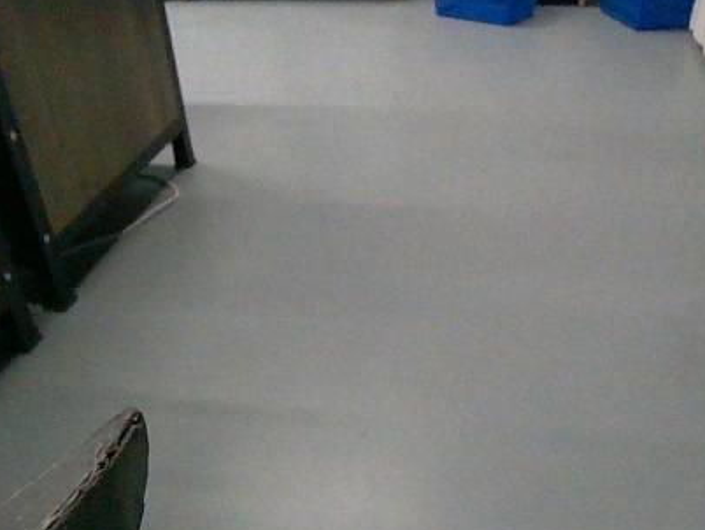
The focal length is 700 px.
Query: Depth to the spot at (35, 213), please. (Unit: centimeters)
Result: 119.8
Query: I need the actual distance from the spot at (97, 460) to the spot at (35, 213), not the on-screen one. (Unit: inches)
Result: 48.4
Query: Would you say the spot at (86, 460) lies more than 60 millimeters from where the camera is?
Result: yes
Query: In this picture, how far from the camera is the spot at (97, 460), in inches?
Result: 3.3
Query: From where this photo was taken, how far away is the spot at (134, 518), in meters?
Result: 0.093
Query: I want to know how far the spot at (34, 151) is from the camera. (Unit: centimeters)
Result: 119.8
